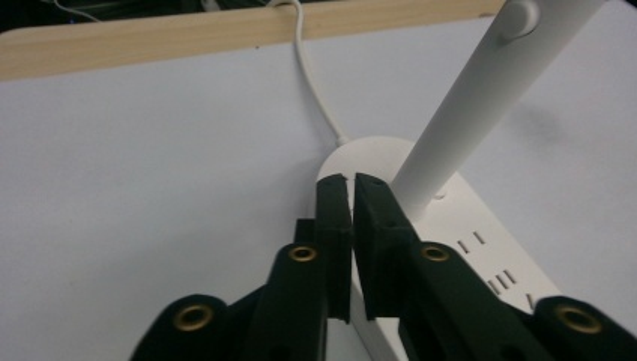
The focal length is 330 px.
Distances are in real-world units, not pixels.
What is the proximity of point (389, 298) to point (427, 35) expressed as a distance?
0.35 meters

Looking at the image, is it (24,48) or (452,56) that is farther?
(452,56)

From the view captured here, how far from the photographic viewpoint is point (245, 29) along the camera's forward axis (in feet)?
1.11

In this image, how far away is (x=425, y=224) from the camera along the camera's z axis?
17.8 centimetres

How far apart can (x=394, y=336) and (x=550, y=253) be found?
0.483ft

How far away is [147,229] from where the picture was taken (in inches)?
7.17

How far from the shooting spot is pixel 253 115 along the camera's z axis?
0.797 feet

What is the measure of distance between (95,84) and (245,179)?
0.14 meters

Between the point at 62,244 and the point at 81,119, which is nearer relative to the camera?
the point at 62,244

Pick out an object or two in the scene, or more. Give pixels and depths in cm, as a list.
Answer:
- stem [481,91]: 11.0 cm

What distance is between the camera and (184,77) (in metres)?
0.25

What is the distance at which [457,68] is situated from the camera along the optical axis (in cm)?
32.5

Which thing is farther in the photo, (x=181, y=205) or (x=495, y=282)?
(x=181, y=205)

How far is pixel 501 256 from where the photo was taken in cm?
17.5

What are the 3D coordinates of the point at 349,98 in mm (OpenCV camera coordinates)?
(27, -68, 271)

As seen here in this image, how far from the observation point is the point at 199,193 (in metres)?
0.20

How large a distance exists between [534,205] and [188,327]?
0.856 feet

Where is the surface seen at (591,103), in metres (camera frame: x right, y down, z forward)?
(0.281, -0.079, 0.331)
